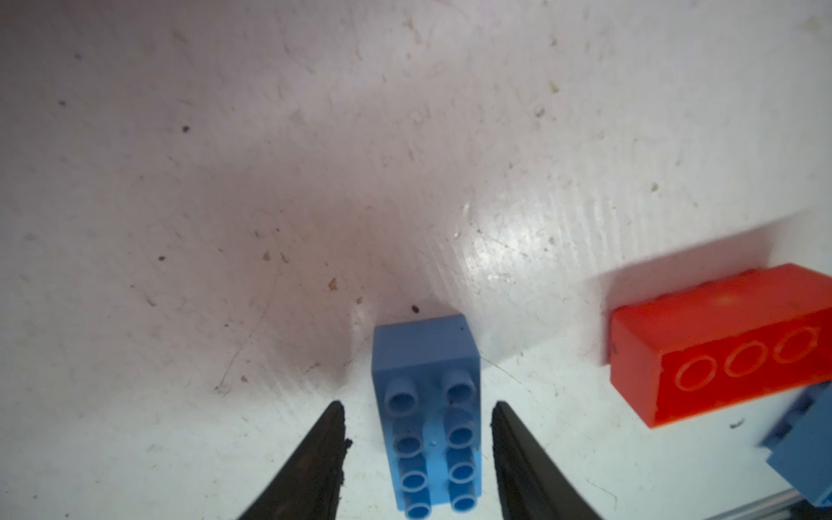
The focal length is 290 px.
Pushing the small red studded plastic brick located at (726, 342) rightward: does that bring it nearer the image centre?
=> no
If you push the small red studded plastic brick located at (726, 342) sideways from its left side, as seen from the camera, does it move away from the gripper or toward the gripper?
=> away from the gripper
